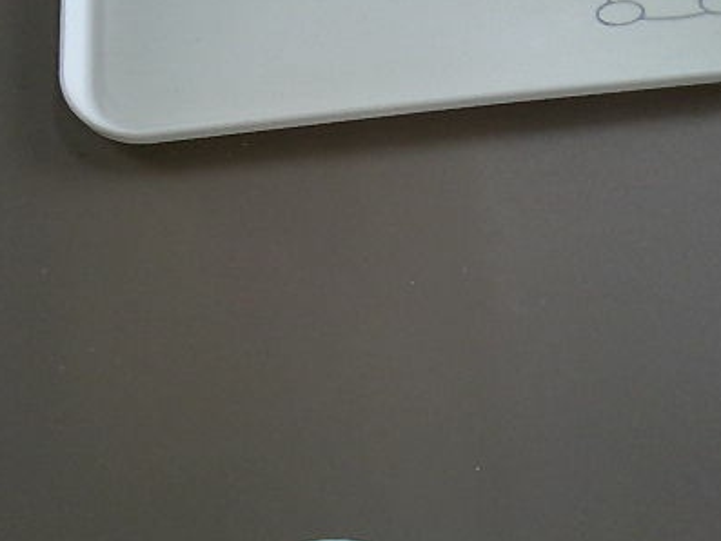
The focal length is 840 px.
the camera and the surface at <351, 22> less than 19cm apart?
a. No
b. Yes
a
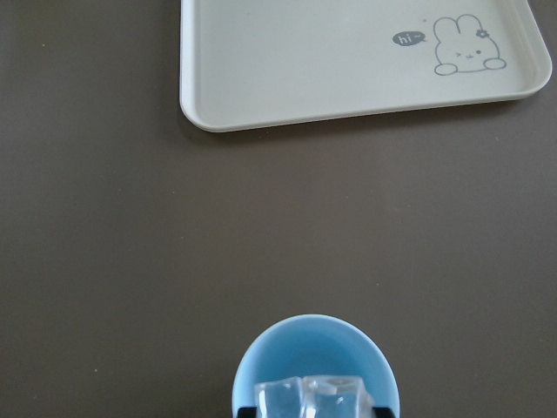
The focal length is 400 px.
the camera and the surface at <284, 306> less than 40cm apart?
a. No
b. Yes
b
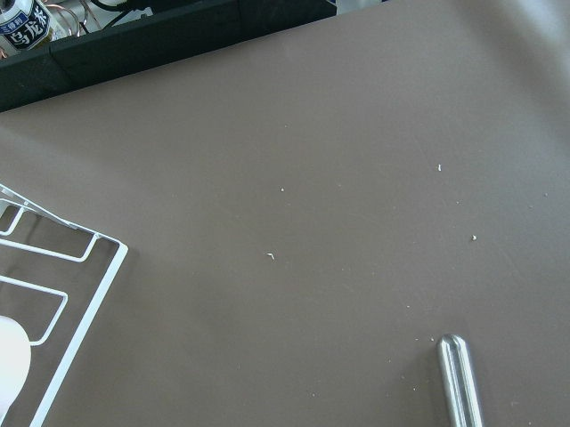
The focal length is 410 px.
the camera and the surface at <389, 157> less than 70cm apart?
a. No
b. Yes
b
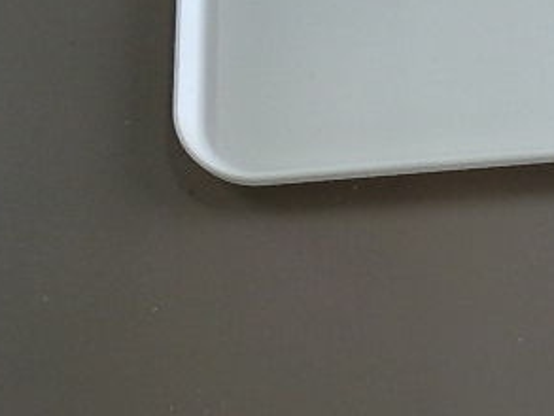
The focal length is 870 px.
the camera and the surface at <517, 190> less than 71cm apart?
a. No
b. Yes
b
